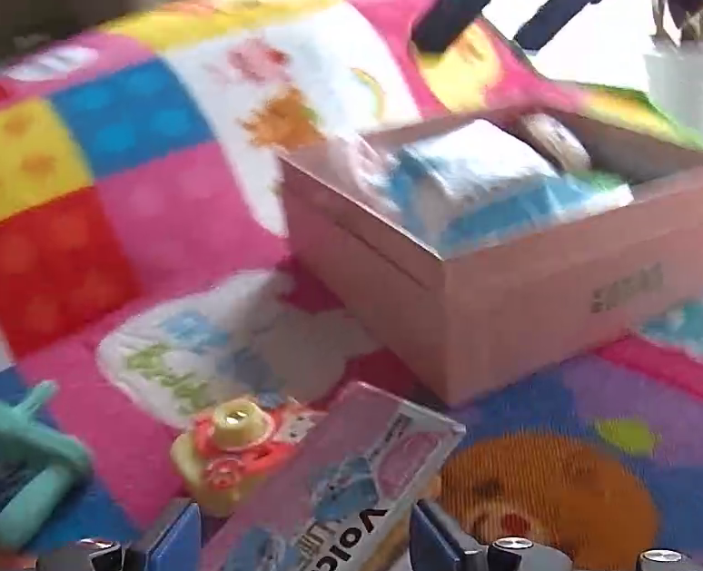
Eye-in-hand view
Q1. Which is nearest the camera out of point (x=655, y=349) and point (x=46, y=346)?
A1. Point (x=655, y=349).

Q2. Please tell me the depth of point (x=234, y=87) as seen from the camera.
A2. Approximately 0.509 meters.

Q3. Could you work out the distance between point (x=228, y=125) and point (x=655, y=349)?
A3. Approximately 0.340 meters.

